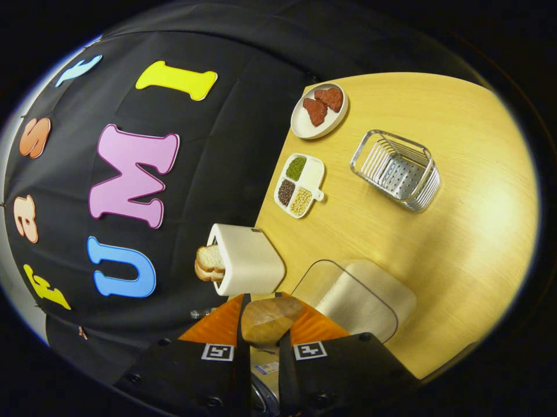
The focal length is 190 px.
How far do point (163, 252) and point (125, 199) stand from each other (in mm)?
263

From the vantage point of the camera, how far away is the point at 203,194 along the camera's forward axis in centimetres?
61.0

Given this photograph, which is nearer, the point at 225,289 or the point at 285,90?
the point at 225,289

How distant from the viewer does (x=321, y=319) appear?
91 mm

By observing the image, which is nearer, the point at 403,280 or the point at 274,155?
the point at 403,280

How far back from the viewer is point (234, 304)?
111 mm

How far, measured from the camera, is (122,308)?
50.5 cm

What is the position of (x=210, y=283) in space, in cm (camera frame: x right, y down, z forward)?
(-28.4, 36.5, 69.9)

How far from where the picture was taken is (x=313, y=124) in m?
0.449

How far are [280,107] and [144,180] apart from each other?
613mm

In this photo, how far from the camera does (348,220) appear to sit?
339mm

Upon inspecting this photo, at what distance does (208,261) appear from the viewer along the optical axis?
390mm

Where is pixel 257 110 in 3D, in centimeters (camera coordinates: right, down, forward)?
(-7.1, -43.2, 63.0)

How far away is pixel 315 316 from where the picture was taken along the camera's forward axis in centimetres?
9.5

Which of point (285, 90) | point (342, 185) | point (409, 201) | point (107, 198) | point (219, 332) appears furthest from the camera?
point (285, 90)

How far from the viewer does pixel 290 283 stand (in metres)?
0.434

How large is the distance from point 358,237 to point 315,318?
0.252 metres

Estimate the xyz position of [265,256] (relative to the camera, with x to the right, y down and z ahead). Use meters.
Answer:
(-0.031, 0.132, 0.440)

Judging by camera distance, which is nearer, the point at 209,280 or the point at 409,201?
the point at 409,201

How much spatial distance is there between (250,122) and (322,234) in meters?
0.532

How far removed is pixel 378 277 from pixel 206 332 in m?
0.257

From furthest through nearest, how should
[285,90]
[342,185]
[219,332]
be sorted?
[285,90] → [342,185] → [219,332]

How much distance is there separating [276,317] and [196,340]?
4.4 centimetres
